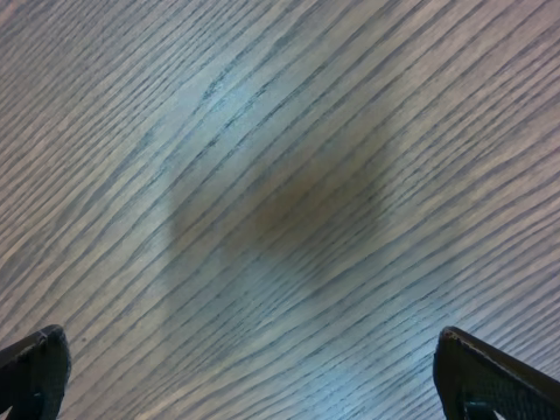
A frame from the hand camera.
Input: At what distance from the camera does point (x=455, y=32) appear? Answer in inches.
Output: Depth: 7.5in.
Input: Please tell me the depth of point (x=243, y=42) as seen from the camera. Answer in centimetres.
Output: Its depth is about 18.8cm.
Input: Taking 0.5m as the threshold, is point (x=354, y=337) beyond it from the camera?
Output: no
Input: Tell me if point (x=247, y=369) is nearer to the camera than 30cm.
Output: yes
